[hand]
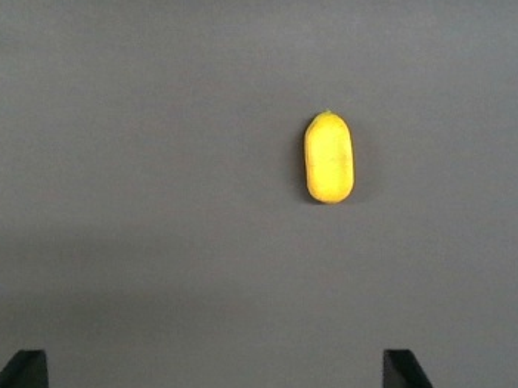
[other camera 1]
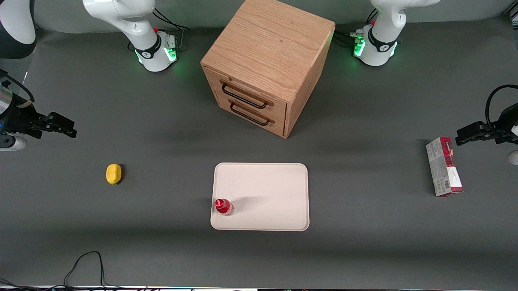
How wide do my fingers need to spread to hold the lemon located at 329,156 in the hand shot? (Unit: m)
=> 0.047m
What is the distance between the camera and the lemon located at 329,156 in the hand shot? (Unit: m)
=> 0.531m
